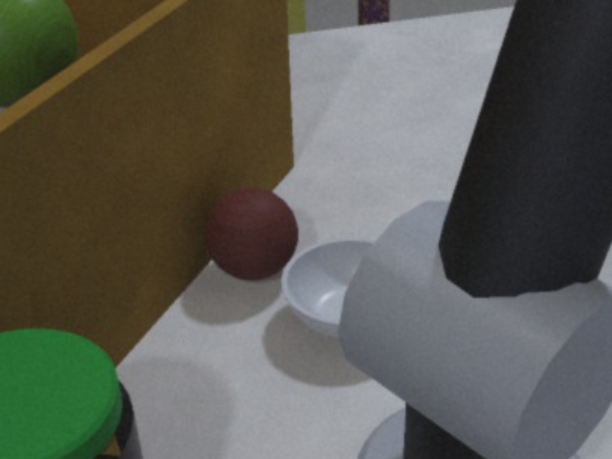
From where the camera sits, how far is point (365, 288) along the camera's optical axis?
37.0 centimetres

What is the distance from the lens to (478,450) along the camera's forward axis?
1.150 feet

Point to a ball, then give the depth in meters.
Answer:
(250, 234), 0.563 meters

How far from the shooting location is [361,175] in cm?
69.6

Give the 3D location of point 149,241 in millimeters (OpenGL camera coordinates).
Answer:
(-86, -7, -544)

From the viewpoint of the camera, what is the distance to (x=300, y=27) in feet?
6.117

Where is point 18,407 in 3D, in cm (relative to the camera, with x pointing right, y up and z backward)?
(-10.7, -6.7, -36.8)

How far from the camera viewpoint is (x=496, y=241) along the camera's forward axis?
0.336m

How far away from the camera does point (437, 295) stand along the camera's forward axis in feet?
1.149

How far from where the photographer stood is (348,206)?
2.177 ft

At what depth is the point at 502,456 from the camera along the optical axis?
0.338 m
